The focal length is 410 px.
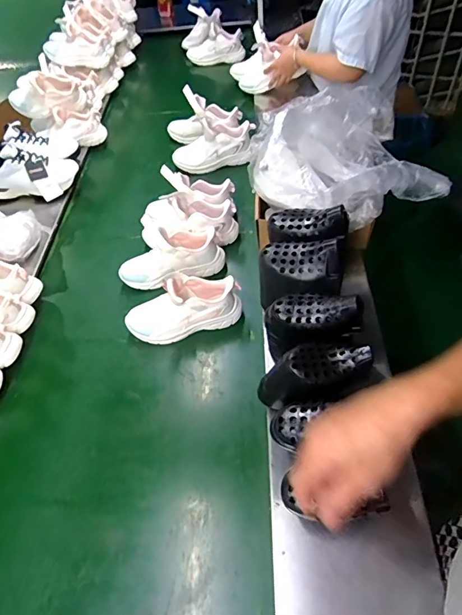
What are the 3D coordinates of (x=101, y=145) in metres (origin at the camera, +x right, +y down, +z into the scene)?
(-0.467, -0.585, 1.482)

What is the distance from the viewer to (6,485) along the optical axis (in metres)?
0.726

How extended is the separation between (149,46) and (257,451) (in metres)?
1.989

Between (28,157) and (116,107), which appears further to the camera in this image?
(116,107)

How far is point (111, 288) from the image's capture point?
3.365ft

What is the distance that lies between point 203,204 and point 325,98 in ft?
1.322

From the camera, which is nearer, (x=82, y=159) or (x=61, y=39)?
(x=82, y=159)

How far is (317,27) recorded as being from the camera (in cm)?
148.3

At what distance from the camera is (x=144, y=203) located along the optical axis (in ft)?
4.100

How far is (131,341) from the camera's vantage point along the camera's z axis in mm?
924

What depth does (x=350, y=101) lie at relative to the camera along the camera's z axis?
107.0 cm

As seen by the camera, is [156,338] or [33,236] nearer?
[156,338]

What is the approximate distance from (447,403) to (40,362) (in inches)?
32.74

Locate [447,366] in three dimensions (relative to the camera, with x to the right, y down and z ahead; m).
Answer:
(0.193, 0.053, 0.366)

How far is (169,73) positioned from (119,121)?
1.448ft

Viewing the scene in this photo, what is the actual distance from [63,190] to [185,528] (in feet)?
3.264

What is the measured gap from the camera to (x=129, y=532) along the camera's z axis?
691mm

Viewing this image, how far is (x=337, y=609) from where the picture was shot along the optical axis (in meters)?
0.585

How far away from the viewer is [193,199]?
1066mm

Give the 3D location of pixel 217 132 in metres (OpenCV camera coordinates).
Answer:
(-0.044, -0.556, 1.306)

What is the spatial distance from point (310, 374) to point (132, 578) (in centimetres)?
43.2

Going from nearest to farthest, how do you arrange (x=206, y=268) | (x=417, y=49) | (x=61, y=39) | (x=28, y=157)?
(x=206, y=268) → (x=28, y=157) → (x=61, y=39) → (x=417, y=49)

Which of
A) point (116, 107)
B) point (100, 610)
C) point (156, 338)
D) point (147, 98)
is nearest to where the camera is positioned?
point (100, 610)
